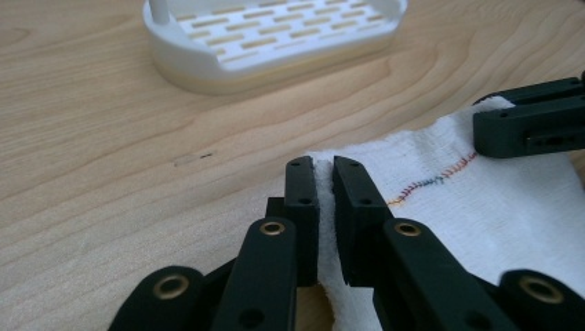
What's the range from the camera to the tray at <276, 42>?
[A] 16.9 centimeters [B] 10.6 centimeters [C] 6.7 centimeters
=> A
camera to point <400, 167> distance pls
[A] 13.1 centimeters [B] 3.7 centimeters [C] 6.9 centimeters
=> A
How far from the camera would you say point <355, 66> is?
[A] 19.0 centimeters [B] 27.4 centimeters [C] 13.1 centimeters [D] 39.6 centimeters
=> A
